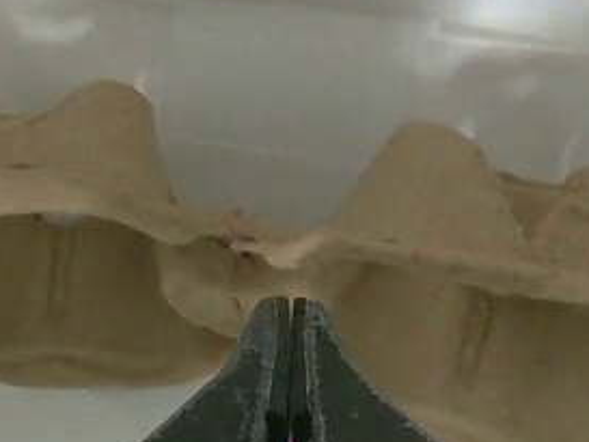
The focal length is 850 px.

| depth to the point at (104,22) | 0.237 m |
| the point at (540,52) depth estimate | 0.217 m |
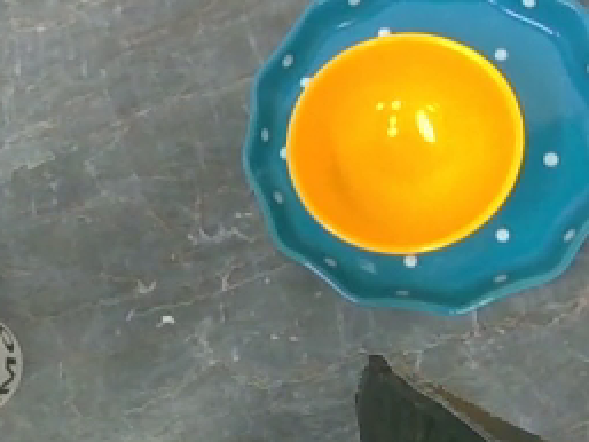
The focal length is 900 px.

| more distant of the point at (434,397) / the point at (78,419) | the point at (78,419) |
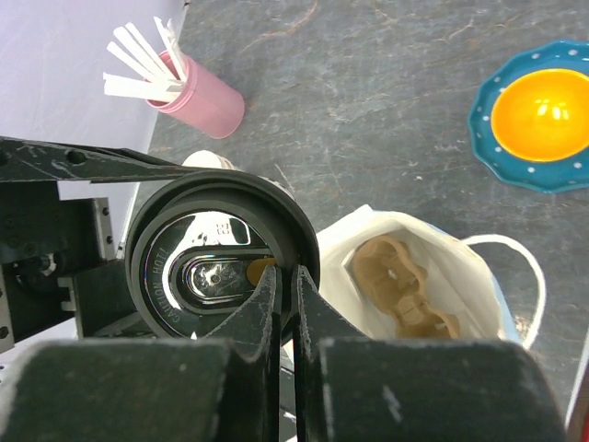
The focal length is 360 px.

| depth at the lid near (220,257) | 0.148 m |
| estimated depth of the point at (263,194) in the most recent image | 0.152 m |
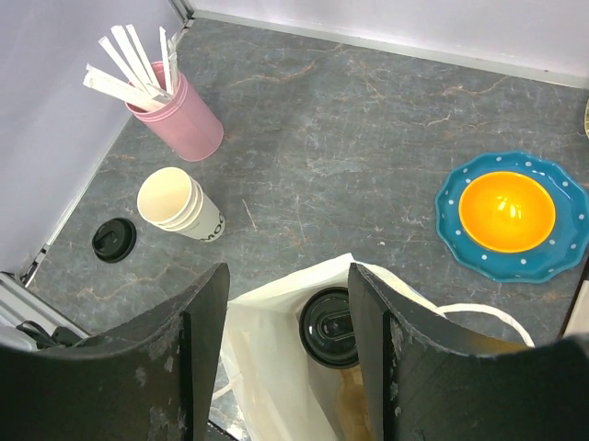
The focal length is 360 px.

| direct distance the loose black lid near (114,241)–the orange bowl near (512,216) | 0.659 m |
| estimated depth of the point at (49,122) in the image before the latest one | 0.706 m |
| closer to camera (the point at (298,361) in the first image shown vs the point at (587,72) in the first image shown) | the point at (298,361) in the first image shown |
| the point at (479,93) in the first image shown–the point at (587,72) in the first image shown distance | 0.028 m |
